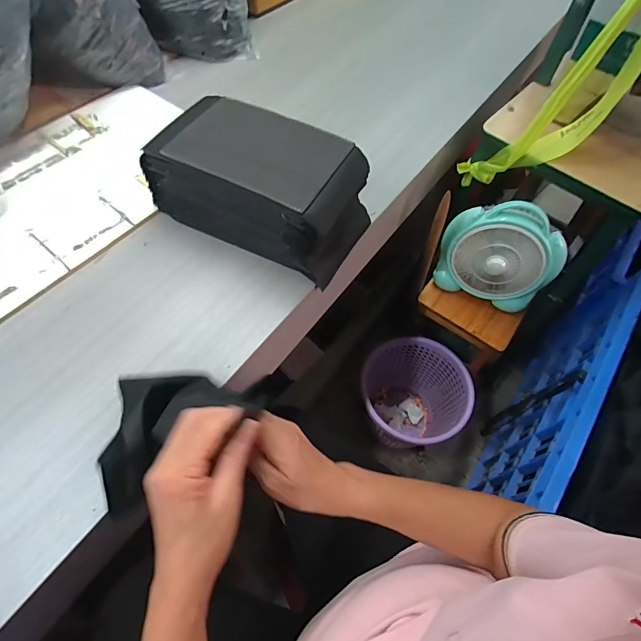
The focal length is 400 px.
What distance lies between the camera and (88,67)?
28.82 inches

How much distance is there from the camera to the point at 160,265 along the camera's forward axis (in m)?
0.586

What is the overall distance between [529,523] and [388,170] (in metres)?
0.548

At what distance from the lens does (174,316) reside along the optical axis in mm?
555

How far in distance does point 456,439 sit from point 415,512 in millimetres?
816

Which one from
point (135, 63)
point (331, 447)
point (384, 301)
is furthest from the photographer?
point (384, 301)

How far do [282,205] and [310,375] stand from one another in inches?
25.79

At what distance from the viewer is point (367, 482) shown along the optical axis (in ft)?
1.303

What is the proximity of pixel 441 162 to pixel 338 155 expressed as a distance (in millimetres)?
349

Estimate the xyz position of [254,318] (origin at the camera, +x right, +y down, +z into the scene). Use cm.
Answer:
(-9.3, -0.3, 56.3)

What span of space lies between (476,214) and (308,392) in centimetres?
59.3

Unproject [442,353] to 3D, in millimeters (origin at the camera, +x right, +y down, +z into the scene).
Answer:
(318, 87, 1051)

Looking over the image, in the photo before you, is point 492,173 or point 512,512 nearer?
point 512,512

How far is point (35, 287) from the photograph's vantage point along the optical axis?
1.838 feet

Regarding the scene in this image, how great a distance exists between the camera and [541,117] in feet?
2.299

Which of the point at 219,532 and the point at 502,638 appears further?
the point at 219,532

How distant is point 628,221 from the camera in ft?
2.418

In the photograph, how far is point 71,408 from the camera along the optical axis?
482 mm

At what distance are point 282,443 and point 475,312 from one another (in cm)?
70.9

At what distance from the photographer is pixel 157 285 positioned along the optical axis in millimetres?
573

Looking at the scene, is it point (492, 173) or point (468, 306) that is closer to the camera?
point (492, 173)

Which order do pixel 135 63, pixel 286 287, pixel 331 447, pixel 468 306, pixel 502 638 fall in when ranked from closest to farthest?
pixel 502 638
pixel 286 287
pixel 135 63
pixel 468 306
pixel 331 447

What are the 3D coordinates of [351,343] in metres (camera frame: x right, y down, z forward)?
(0.087, 0.065, 1.140)
